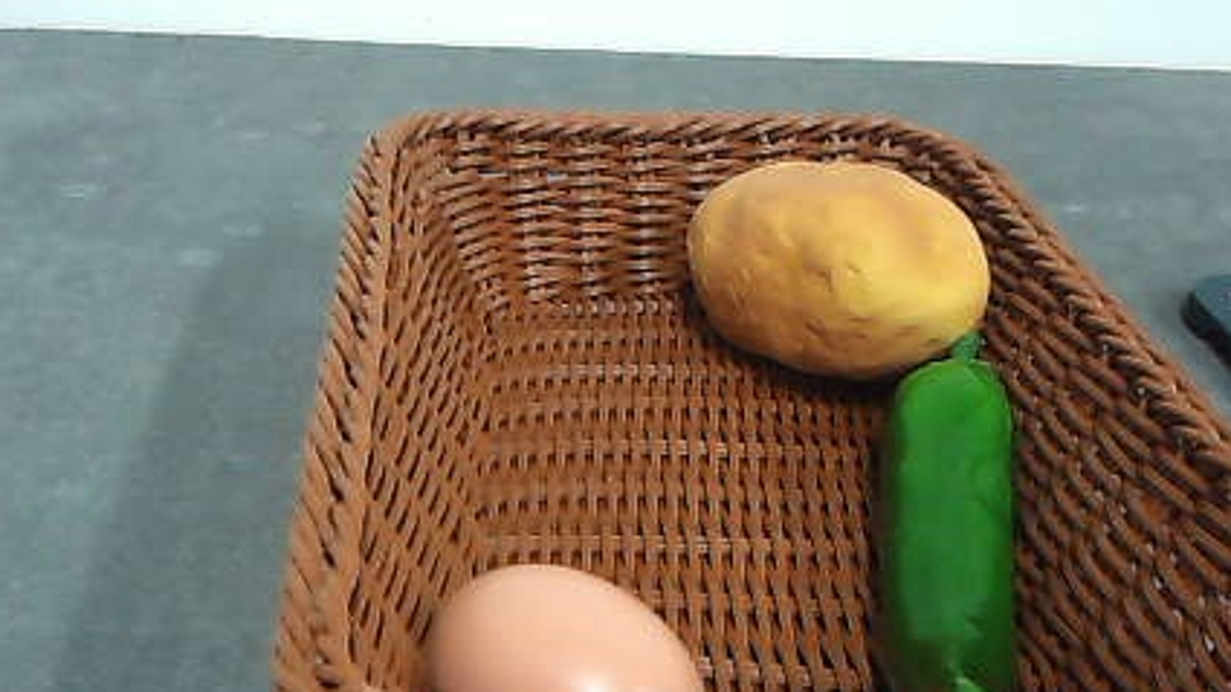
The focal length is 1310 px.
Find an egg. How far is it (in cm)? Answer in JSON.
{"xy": [537, 650], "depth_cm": 23.8}
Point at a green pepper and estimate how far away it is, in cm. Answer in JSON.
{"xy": [948, 499], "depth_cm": 30.1}
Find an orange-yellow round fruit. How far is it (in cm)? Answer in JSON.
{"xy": [838, 267], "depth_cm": 35.0}
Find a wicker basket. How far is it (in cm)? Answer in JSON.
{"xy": [531, 398], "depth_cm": 38.7}
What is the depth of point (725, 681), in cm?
28.6
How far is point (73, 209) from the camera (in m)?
0.51
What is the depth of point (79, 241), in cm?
48.9
